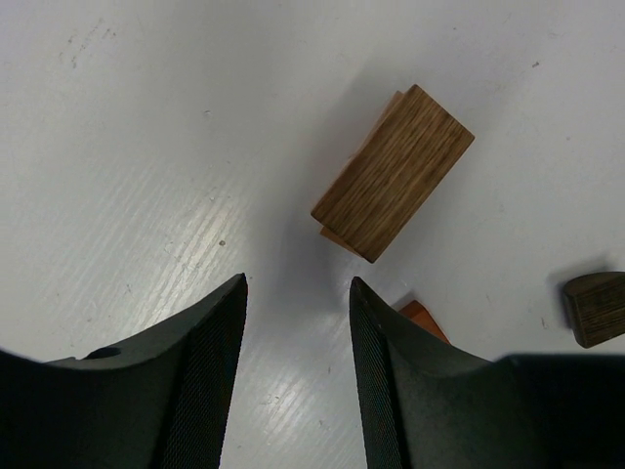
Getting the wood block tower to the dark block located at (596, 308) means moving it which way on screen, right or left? right
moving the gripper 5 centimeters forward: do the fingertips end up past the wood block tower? yes
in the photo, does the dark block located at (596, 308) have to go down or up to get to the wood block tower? up
